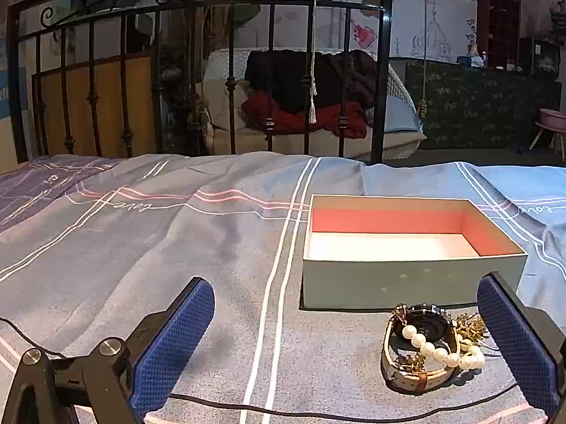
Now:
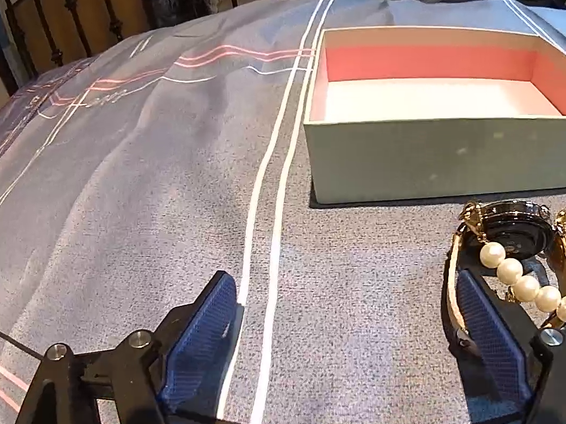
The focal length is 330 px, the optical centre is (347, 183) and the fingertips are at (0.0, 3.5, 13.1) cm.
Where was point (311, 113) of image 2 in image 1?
[301, 252]
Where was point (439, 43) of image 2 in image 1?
[391, 209]
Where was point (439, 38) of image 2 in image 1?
[391, 206]
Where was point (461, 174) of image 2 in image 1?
[394, 294]
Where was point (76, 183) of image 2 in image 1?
[118, 266]
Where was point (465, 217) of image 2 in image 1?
[393, 316]
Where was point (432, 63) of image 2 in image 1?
[387, 223]
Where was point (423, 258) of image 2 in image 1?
[367, 339]
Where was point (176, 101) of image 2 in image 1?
[199, 227]
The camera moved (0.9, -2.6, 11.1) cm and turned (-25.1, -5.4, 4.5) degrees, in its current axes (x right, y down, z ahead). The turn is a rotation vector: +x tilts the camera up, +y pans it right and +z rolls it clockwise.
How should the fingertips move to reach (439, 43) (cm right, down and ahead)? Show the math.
Match in image 1: (391, 209)
Lens distortion: too large to triangulate
Estimated depth ≈ 25.2 cm
Right of the camera ≈ 7.8 cm
Down from the camera ≈ -11.8 cm
Offset = (right, down, depth) - fingertips = (7.8, -11.8, 25.2) - (0.0, 3.5, 13.1) = (7.8, -15.3, 12.1) cm
Between the fingers? no
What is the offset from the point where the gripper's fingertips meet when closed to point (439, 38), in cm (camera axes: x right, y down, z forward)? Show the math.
Match in image 1: (391, 206)
Lens distortion: too large to triangulate
Estimated depth ≈ 24.9 cm
Right of the camera ≈ 7.7 cm
Down from the camera ≈ -12.1 cm
Offset = (right, down, depth) - fingertips = (7.7, -12.1, 24.9) - (0.0, 3.5, 13.1) = (7.7, -15.6, 11.8) cm
Between the fingers? no
